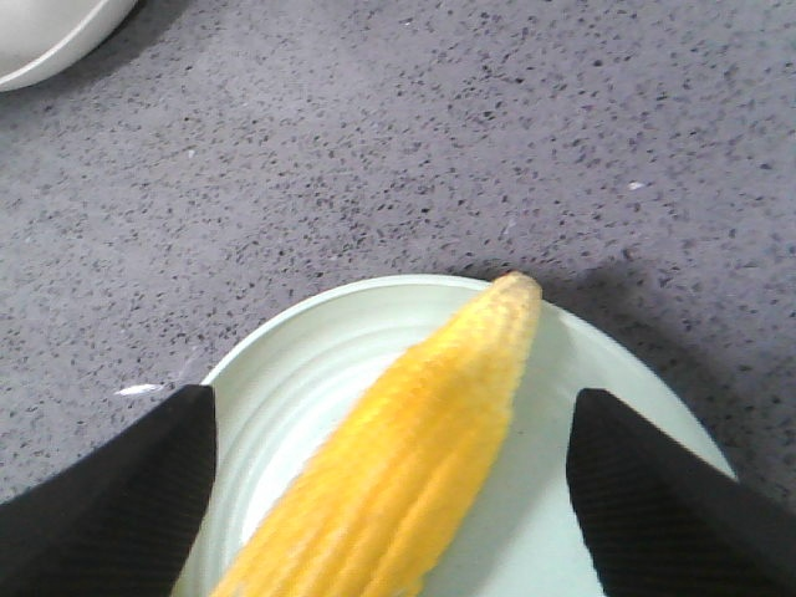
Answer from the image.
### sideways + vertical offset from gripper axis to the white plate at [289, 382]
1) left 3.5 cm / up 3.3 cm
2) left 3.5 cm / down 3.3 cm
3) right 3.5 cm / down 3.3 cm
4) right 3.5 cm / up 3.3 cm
2)

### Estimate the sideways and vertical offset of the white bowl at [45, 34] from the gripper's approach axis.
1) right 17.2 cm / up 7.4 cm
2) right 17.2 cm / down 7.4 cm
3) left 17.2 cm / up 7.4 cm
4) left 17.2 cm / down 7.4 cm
3)

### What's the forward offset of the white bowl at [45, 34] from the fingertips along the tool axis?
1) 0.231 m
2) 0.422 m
1)

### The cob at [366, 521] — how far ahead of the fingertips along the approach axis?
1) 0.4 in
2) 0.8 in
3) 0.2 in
2)

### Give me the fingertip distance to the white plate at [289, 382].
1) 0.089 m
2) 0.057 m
1)

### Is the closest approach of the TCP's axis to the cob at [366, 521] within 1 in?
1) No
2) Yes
1)

